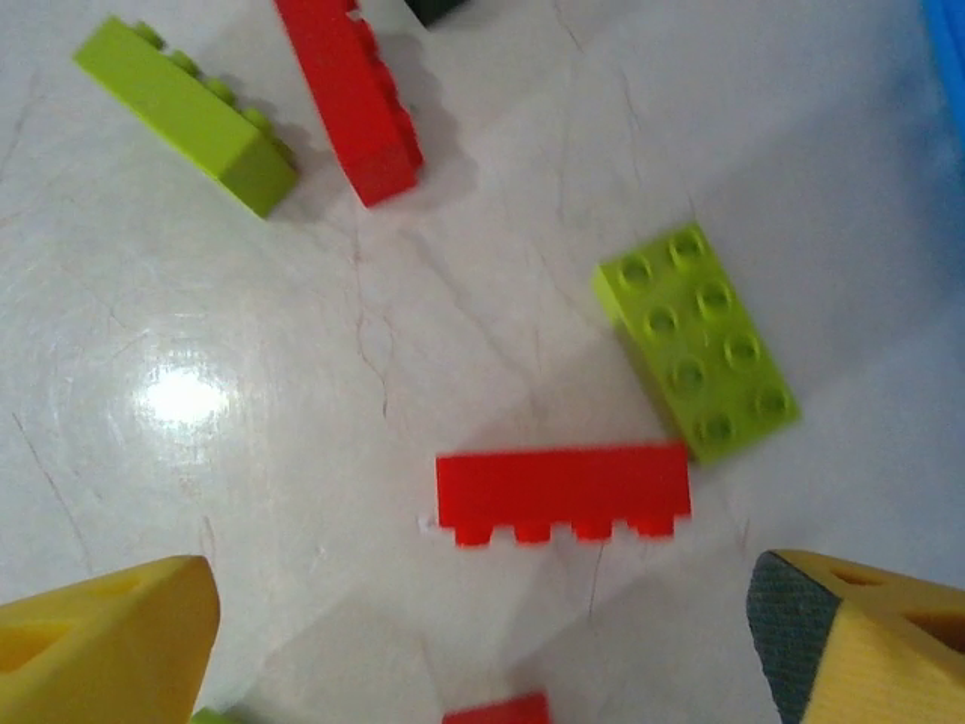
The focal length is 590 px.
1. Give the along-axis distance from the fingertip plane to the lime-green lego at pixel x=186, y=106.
roughly 4.7in
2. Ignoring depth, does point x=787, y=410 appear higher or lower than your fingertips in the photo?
higher
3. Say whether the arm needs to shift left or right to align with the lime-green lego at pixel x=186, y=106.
left
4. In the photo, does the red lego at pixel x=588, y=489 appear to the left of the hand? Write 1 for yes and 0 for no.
0
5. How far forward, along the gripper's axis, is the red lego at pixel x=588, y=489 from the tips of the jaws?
roughly 2.0in
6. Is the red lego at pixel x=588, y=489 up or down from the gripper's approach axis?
down
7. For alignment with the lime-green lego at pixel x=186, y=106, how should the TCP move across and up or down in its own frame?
left by 3.4in, then up by 2.5in
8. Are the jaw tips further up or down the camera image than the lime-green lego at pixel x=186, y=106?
down
